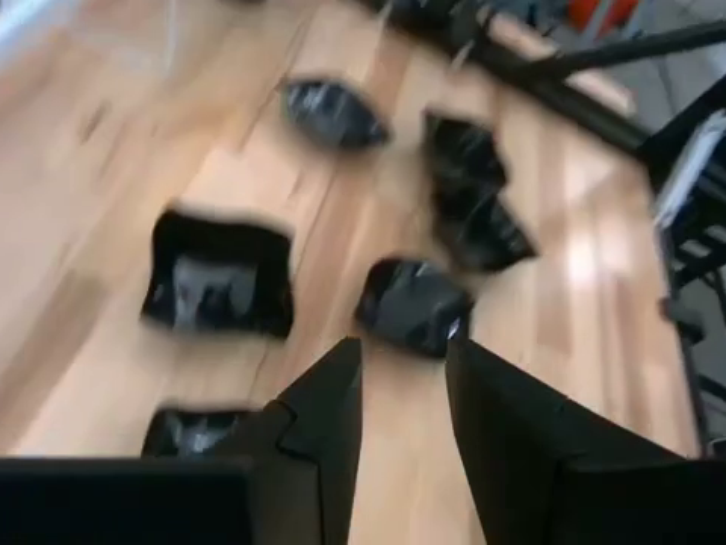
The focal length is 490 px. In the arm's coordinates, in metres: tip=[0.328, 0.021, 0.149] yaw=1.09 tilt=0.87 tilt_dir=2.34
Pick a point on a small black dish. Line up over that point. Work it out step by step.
Small black dish: pixel (415, 305)
Where the gripper would land: (255, 464)
Gap right in the image ≈ 0.106 m
Gap up in the image ≈ 0.115 m
Image right, in the arm's axes = (cos(yaw), sin(yaw)) = (cos(1.09), sin(1.09)) = (0.462, 0.887)
Image up, in the arm's axes = (-sin(yaw), cos(yaw)) = (-0.887, 0.462)
Move = gap right × image right + gap up × image up = 0.106 × (0.462, 0.887) + 0.115 × (-0.887, 0.462) = (-0.053, 0.147) m
Goal = tip + move = (0.328, 0.021) + (-0.053, 0.147) = (0.275, 0.168) m
Distance to move = √((-0.053)² + 0.147²) = 0.156 m
Lined up before moving (within 0.02 m)? 0.156 ≥ 0.02, so no
